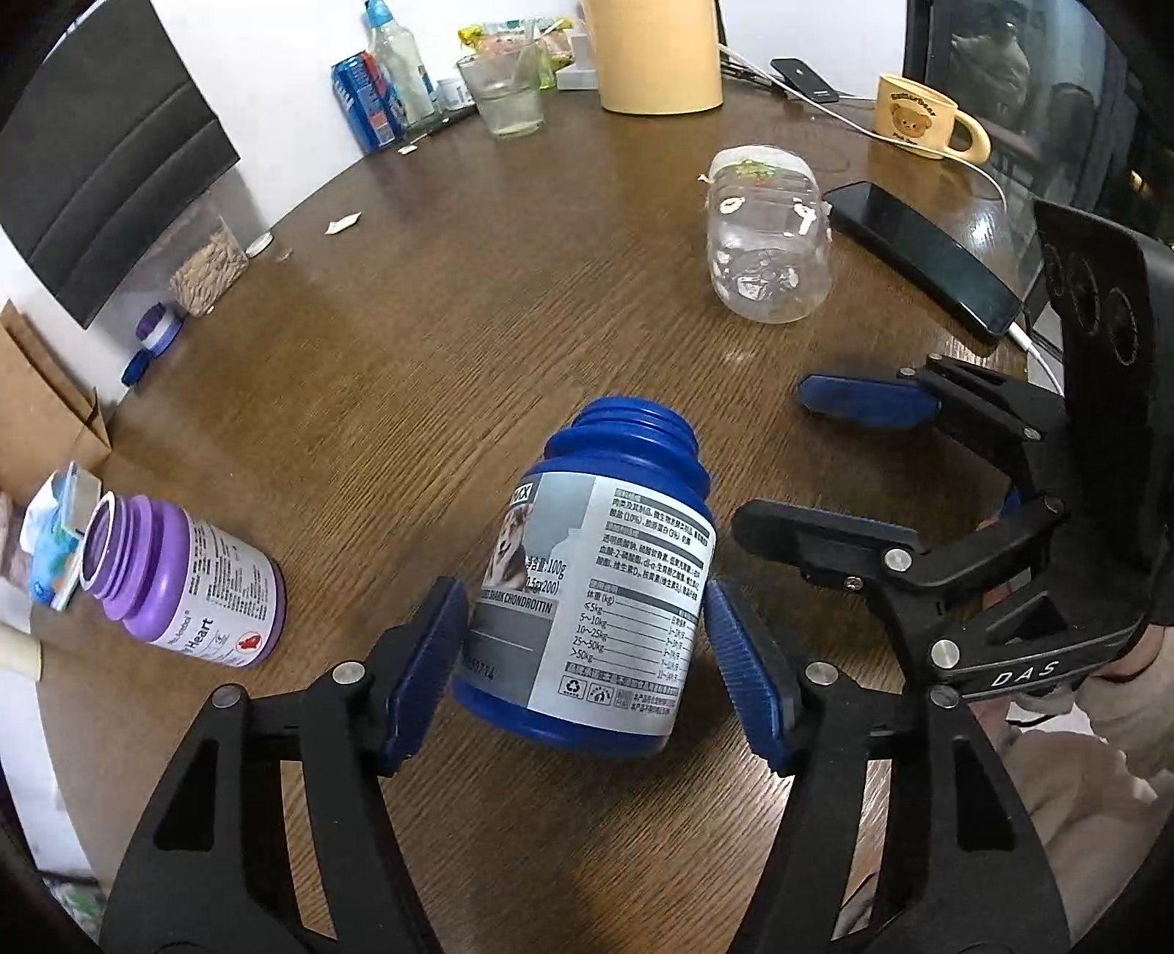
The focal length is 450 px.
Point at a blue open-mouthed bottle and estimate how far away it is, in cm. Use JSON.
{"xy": [595, 588], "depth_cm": 10.0}
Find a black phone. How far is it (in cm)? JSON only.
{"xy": [921, 254], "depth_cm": 20.0}
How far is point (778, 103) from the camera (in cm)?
37.6
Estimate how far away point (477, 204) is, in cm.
31.9
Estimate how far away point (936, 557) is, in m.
0.085
